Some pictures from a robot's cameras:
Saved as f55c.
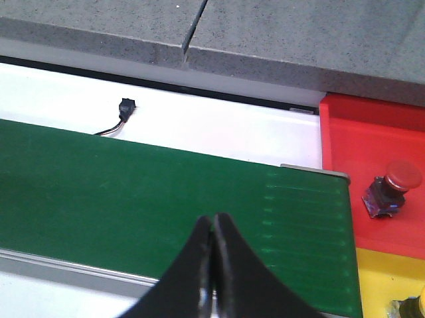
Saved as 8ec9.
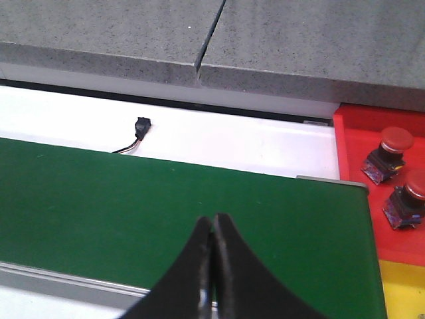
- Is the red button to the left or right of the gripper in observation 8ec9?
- right
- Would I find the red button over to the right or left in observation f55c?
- right
